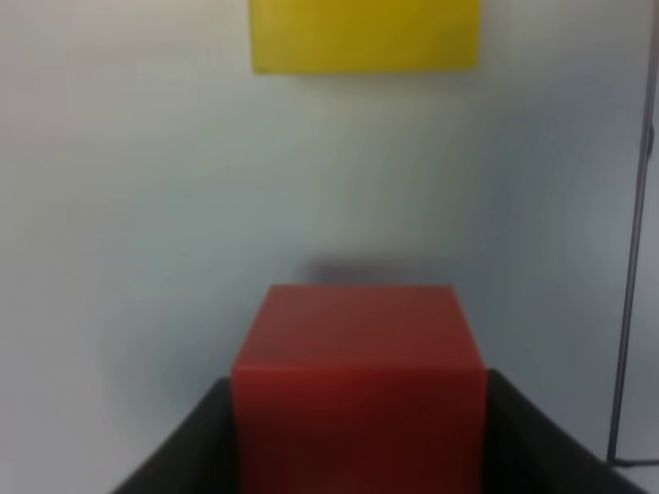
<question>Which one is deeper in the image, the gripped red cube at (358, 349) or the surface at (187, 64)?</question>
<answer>the surface at (187, 64)</answer>
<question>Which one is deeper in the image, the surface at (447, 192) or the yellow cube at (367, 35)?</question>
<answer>the surface at (447, 192)</answer>
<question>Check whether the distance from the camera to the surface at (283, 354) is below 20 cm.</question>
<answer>yes</answer>
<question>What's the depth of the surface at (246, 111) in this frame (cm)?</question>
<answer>14.1 cm</answer>
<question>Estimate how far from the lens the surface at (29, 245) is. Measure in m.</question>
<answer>0.148 m</answer>
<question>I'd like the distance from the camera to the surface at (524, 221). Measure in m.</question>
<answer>0.151 m</answer>
